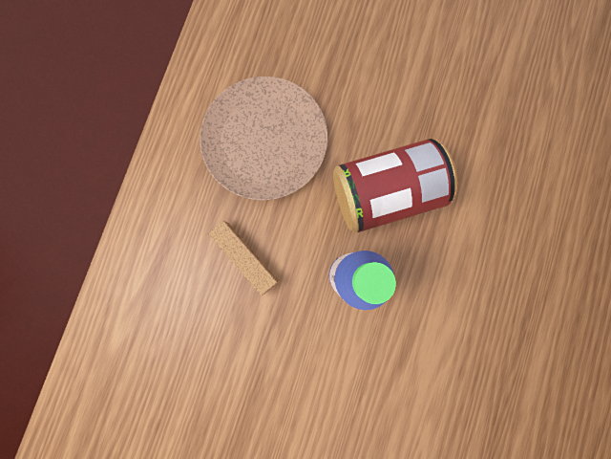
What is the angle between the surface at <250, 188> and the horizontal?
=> approximately 28°
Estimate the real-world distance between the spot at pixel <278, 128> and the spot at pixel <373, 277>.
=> approximately 235 mm
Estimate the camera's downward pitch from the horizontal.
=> approximately 84°
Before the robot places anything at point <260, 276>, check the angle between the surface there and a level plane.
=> approximately 0°
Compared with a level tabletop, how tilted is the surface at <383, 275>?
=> approximately 0°
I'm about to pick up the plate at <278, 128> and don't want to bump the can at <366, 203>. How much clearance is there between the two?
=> approximately 22 mm
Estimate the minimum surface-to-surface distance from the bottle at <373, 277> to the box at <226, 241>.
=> approximately 58 mm
